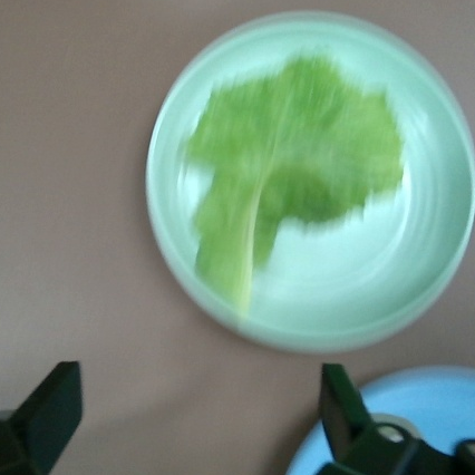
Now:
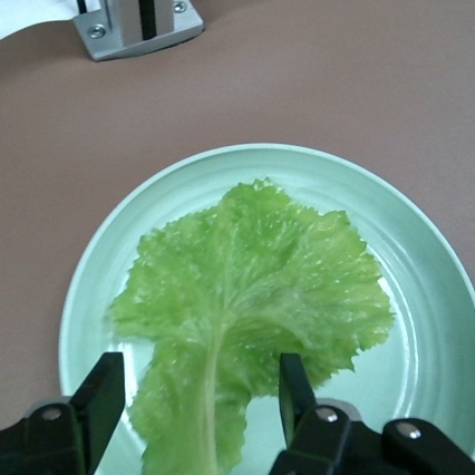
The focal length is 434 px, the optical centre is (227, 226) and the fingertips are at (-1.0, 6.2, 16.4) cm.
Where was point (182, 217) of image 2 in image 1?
[247, 80]
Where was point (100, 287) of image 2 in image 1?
[178, 125]
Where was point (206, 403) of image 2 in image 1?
[249, 223]
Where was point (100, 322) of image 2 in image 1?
[175, 153]
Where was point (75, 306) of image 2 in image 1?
[158, 140]
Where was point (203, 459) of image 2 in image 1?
[242, 261]
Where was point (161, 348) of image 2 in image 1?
[219, 179]
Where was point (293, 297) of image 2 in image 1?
[328, 155]
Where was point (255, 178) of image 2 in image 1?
[315, 49]
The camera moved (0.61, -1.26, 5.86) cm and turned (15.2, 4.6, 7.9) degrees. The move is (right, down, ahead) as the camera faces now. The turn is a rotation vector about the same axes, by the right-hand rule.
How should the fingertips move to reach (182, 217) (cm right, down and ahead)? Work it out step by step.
Same point in image 1: (247, 80)
Lens distortion: small
Without the rotation = (247, 80) rotated by (-15.2, -4.6, -7.9) degrees = (200, 201)
Shift in x = 200 - 182 = 18 px
Pixels from centre = 200 - 227 = -27 px
Depth = (focal length · move right - pixels from centre · move ahead) / shift = (434 · 0.61 - (-27) · 5.86) / 18 = (264.74 - (-158.22)) / 18 = 422.96 / 18 = 23.5 cm
Right of the camera = (x - centre x) · depth / focal length = (182 - 227) · 23.5 / 434 = -2.4 cm
Down from the camera = (y - centre y) · depth / focal length = (217 - 226) · 23.5 / 434 = -0.5 cm
Offset = (right, down, depth) - fingertips = (-2.4, -0.5, 23.5) - (-1.0, 6.2, 16.4) = (-1.4, -6.7, 7.1) cm
Would closing now pinch that exact spot? no
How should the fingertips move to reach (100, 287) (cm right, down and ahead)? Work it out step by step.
Same point in image 1: (178, 125)
Lens distortion: small
Without the rotation = (178, 125) rotated by (-15.2, -4.6, -7.9) degrees = (138, 251)
Shift in x = 138 - 100 = 38 px
Pixels from centre = 138 - 227 = -89 px
Depth = (focal length · move right - pixels from centre · move ahead) / shift = (434 · 0.61 - (-89) · 5.86) / 38 = (264.74 - (-521.54)) / 38 = 786.28 / 38 = 20.7 cm
Right of the camera = (x - centre x) · depth / focal length = (100 - 227) · 20.7 / 434 = -6.1 cm
Down from the camera = (y - centre y) · depth / focal length = (287 - 226) · 20.7 / 434 = 2.9 cm
Offset = (right, down, depth) - fingertips = (-6.1, 2.9, 20.7) - (-1.0, 6.2, 16.4) = (-5.1, -3.3, 4.3) cm
Would closing now pinch that exact spot? no
